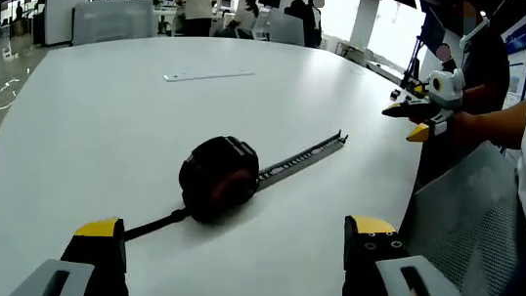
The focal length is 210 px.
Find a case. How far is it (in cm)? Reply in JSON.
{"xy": [219, 176], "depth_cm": 18.4}
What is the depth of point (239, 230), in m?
0.21
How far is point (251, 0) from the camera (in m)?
3.16
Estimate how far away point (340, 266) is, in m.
0.17
